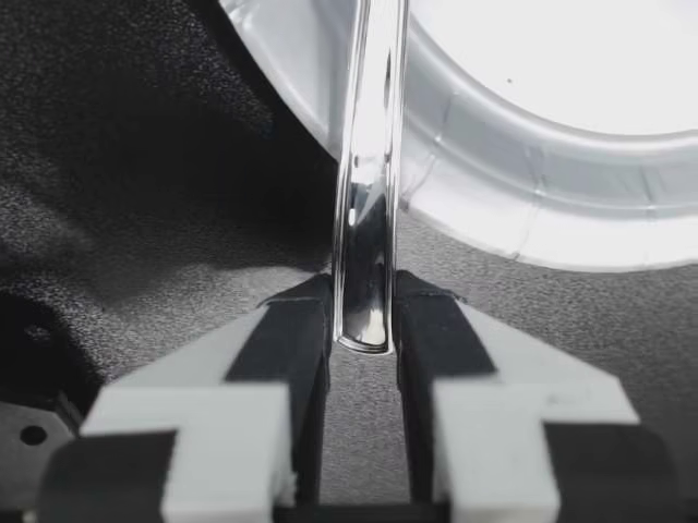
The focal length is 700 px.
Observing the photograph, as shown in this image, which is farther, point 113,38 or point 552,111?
point 552,111

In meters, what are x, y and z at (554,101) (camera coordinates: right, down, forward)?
(0.046, -0.039, 0.172)

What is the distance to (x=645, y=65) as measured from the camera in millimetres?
174

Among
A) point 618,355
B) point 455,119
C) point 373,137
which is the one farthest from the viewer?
point 618,355

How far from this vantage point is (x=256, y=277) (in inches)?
6.80

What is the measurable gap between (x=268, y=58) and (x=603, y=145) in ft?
0.30

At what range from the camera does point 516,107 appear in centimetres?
17.0

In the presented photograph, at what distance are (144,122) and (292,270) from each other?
5.0 cm

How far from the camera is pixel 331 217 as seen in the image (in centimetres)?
17.1

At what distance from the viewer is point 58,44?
13.9cm

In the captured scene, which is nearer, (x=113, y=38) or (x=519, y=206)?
(x=113, y=38)

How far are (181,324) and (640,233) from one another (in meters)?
0.12

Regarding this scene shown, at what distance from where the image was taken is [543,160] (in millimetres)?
176

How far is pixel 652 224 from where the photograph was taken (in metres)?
0.19

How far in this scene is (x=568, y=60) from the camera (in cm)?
16.8

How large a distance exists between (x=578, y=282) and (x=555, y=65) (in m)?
0.07

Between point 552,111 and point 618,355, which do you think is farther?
point 618,355

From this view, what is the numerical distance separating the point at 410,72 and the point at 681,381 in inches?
5.75

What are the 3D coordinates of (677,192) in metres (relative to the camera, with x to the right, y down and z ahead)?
(0.083, -0.018, 0.189)

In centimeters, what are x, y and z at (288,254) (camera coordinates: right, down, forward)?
(-2.0, -0.1, 17.2)

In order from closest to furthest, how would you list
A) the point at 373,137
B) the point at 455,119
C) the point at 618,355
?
the point at 373,137, the point at 455,119, the point at 618,355

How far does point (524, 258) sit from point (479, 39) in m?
0.06

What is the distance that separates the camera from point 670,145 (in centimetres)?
18.7
